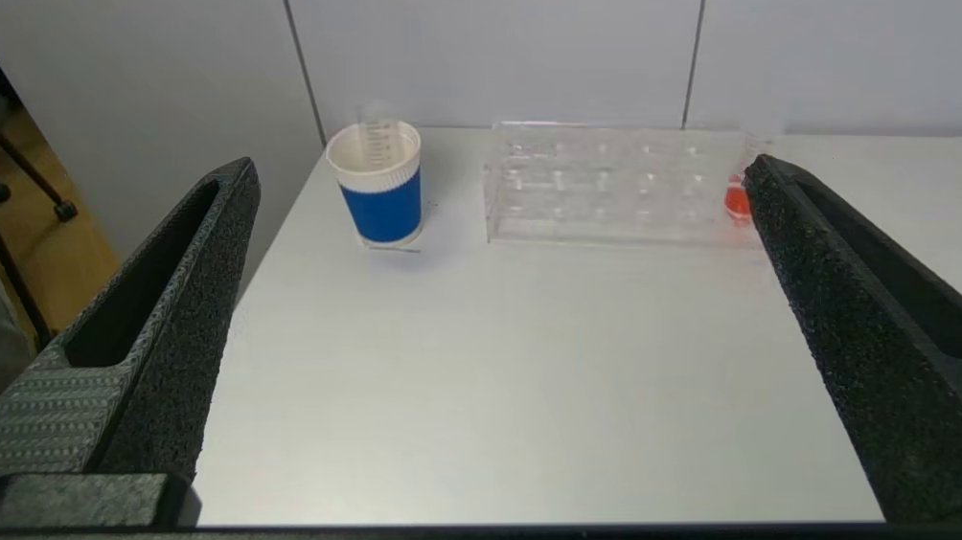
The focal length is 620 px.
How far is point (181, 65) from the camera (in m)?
0.738
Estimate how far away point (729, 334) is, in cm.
45.4
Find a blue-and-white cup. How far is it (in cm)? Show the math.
Position in the image: (381, 191)
Edges: (340, 184), (420, 183)
Size in pixels = √((420 - 340)² + (184 - 183)²) = 80 px
Physical size ≈ 6.8 cm
Depth = focal length · physical size / size in pixels = 620 · 6.8 / 80 = 52.7 cm
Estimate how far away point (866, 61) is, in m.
0.582
